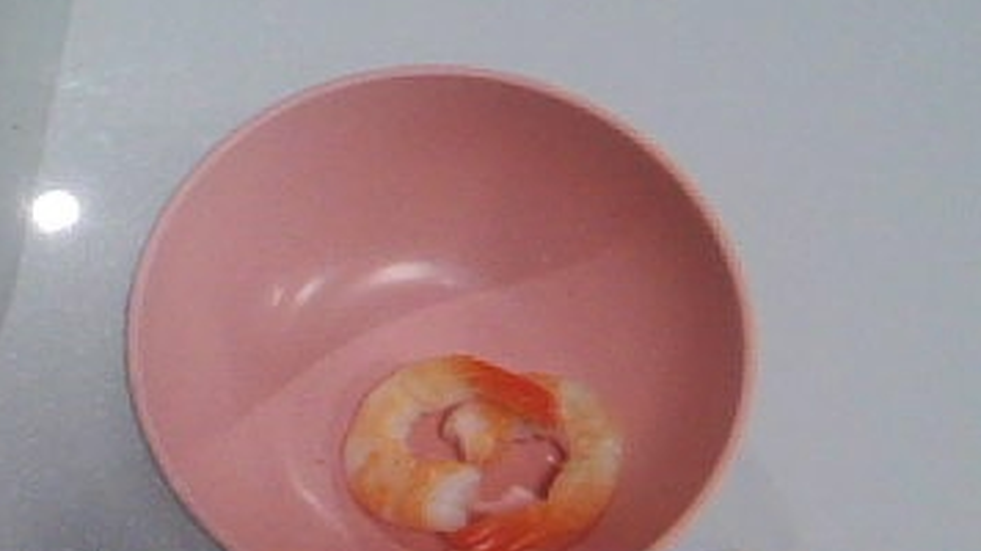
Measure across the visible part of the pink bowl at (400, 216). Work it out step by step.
Real size ≈ 13.3 cm
Edges: (191, 510), (684, 181)
Apparent size = sqrt((684 - 191)^2 + (510 - 181)^2) = 593 px
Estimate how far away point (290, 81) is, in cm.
39.8
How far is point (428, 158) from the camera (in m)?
0.332
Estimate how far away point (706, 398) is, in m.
0.297
